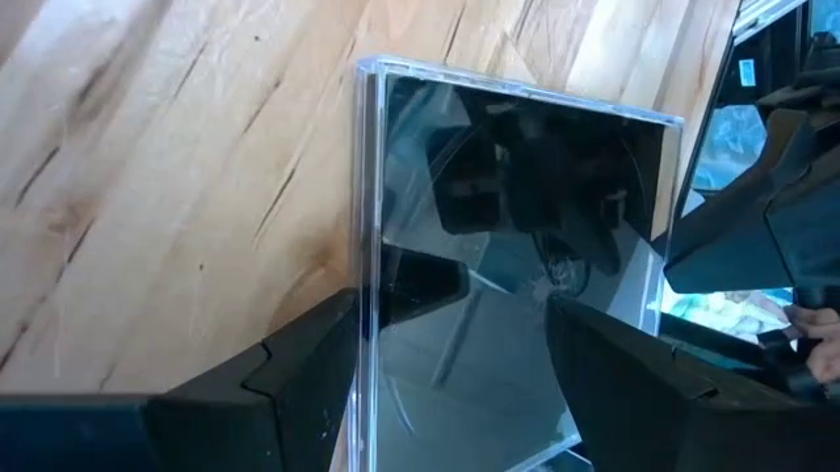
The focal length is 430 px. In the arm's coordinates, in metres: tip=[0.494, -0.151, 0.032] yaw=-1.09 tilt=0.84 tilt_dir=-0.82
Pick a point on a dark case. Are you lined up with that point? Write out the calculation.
Dark case: at (526, 224)
Going straight down, the gripper lands at: (416, 301)
Error right in the picture ≈ 0.045 m
Error up in the picture ≈ 0.018 m
Picture right, in the arm's axes = (cos(yaw), sin(yaw)) = (cos(-1.09), sin(-1.09)) = (0.462, -0.887)
Picture up, in the arm's axes = (-sin(yaw), cos(yaw)) = (0.887, 0.462)
Move = error right × picture right + error up × picture up = 0.045 × (0.462, -0.887) + 0.018 × (0.887, 0.462) = (0.037, -0.032) m
Goal = tip + move = (0.494, -0.151) + (0.037, -0.032) = (0.531, -0.183) m
Distance to move = √(0.037² + (-0.032)²) = 0.049 m
Lined up (within 0.02 m)? 0.049 ≥ 0.02, so no
